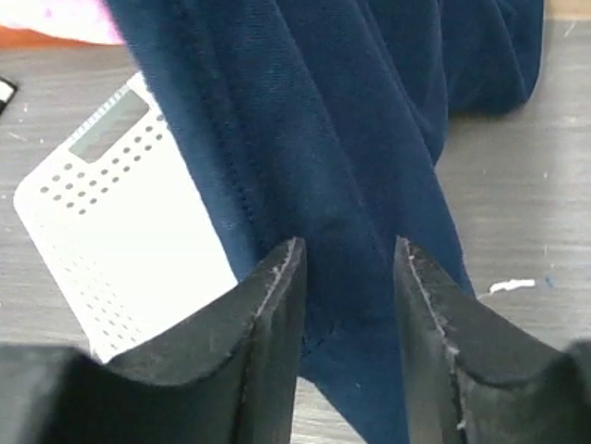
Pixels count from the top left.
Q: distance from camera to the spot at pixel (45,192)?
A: Looks like 0.555 m.
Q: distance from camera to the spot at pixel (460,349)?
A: Looks like 0.076 m.
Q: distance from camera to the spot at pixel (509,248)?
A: Looks like 0.429 m.
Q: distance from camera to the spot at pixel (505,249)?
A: Looks like 0.430 m.
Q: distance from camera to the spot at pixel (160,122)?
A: Looks like 0.580 m.
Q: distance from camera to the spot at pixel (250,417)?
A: Looks like 0.072 m.
